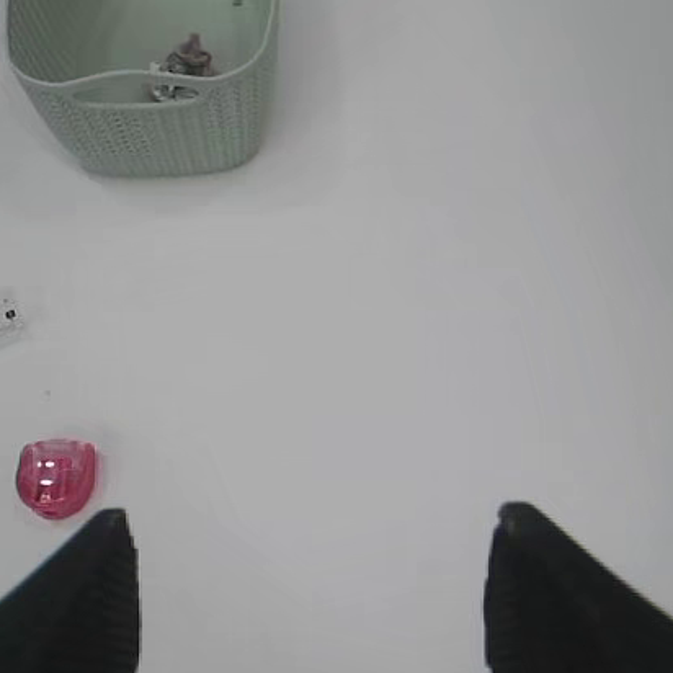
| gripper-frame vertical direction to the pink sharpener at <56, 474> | down |
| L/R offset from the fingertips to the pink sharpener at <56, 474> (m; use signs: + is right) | -0.125 |
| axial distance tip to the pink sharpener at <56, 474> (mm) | 256 |
